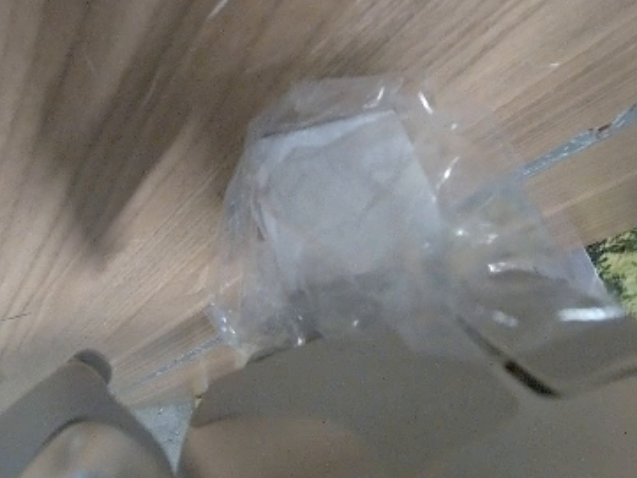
How far does the spot at pixel (209,20) lie from the point of view of this shot?
(A) 66 mm (B) 92 mm
Answer:
B
If I'm looking through this camera, how far away is the spot at pixel (57,4)?
(A) 269 mm (B) 145 mm (C) 78 mm (D) 42 mm
Answer:
C
If I'm looking through this camera, how far away is the spot at pixel (164,200)?
(A) 106 mm (B) 317 mm (C) 153 mm (D) 220 mm
Answer:
C
Which of the spot at pixel (627,143) and the spot at pixel (113,48) is at the front, depth-wise?
(A) the spot at pixel (627,143) (B) the spot at pixel (113,48)
Answer:
B
Depth comparison between the spot at pixel (200,365) and the spot at pixel (463,18): which is farther?
(A) the spot at pixel (200,365) (B) the spot at pixel (463,18)
Answer:
A
Distance, the spot at pixel (164,200) to the spot at pixel (463,18)?
(A) 226 mm (B) 117 mm
Answer:
B
distance the spot at pixel (113,48) and the spot at pixel (209,20)
(A) 35 mm (B) 49 mm (C) 24 mm (D) 69 mm
Answer:
C
